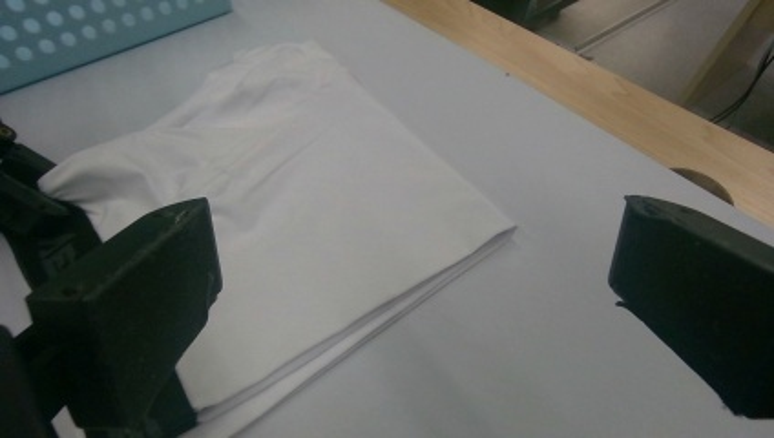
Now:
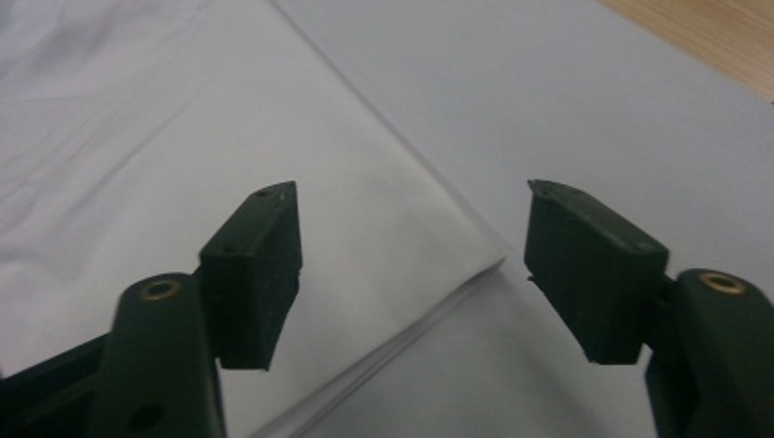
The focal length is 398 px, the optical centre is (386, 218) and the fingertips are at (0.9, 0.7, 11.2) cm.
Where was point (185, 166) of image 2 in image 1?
[317, 171]
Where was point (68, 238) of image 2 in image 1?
[247, 205]
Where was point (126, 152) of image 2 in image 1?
[282, 160]
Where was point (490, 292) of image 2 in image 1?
[508, 250]
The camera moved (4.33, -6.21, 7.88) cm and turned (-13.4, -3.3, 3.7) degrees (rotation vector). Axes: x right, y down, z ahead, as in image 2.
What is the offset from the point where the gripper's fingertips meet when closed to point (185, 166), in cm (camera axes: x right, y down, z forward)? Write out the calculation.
Same point in image 1: (317, 171)
Lens distortion: small
With the camera's turn undone = (317, 171) rotated by (13.4, 3.3, -3.7) degrees = (331, 77)
Parallax in x = 331 - 185 = 146 px
Pixels from centre = 331 - 386 = -55 px
Depth = (focal length × move right - pixels from centre × move ahead) / parallax = (398 × 4.33 - (-55) × 7.88) / 146 = (1723.34 - (-433.4)) / 146 = 2156.74 / 146 = 14.8 cm
Right of the camera = (x - centre x) × depth / focal length = (185 - 386) × 14.8 / 398 = -7.5 cm
Down from the camera = (y - centre y) × depth / focal length = (166 - 218) × 14.8 / 398 = -1.9 cm
From the fingertips = (right, down, depth) - fingertips = (-7.5, -1.9, 14.8) - (0.9, 0.7, 11.2) = (-8.4, -2.6, 3.6) cm
Between the fingers? no
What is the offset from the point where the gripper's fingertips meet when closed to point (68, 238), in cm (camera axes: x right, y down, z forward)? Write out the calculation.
Same point in image 1: (247, 205)
Lens distortion: small
With the camera's turn undone = (247, 205) rotated by (13.4, 3.3, -3.7) degrees = (265, 119)
Parallax in x = 265 - 68 = 197 px
Pixels from centre = 265 - 386 = -121 px
Depth = (focal length × move right - pixels from centre × move ahead) / parallax = (398 × 4.33 - (-121) × 7.88) / 197 = (1723.34 - (-953.48)) / 197 = 2676.82 / 197 = 13.6 cm
Right of the camera = (x - centre x) × depth / focal length = (68 - 386) × 13.6 / 398 = -10.9 cm
Down from the camera = (y - centre y) × depth / focal length = (238 - 218) × 13.6 / 398 = 0.7 cm
From the fingertips = (right, down, depth) - fingertips = (-10.9, 0.7, 13.6) - (0.9, 0.7, 11.2) = (-11.8, 0.0, 2.4) cm
Between the fingers? no
